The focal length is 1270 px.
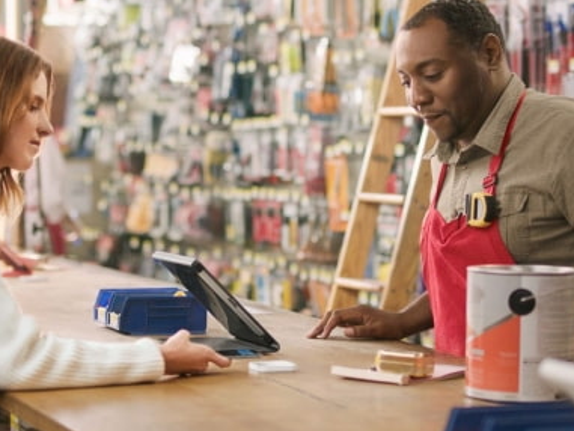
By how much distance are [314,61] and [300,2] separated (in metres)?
0.42

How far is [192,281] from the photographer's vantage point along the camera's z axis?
293cm

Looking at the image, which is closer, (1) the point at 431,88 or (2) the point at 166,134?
(1) the point at 431,88

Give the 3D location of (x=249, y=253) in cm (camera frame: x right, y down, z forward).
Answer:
(-26, 26, 869)

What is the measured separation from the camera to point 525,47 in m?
5.53

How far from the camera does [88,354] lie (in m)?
2.54

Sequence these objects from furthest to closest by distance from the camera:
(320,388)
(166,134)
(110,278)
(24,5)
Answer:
(166,134)
(24,5)
(110,278)
(320,388)

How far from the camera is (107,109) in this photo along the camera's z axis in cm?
1053

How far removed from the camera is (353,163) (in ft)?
24.4

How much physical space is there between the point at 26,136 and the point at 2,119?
77 mm

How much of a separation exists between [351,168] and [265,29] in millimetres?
1283

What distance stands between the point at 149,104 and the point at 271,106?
221 cm

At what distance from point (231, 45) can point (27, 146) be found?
5.86 meters

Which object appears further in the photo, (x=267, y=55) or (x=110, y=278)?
(x=267, y=55)

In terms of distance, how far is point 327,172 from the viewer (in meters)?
7.48

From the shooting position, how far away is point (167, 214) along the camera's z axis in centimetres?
965

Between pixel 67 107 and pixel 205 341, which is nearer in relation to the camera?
pixel 205 341

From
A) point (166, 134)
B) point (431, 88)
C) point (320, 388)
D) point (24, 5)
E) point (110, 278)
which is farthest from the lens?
point (166, 134)

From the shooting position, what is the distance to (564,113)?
2.77 m

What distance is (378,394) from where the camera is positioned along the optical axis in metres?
2.39

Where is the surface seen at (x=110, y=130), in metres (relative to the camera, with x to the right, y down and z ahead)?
(-1.48, -0.71, 10.55)

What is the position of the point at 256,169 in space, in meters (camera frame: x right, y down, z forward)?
(-0.20, -0.30, 8.37)

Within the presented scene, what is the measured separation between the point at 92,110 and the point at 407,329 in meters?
7.92
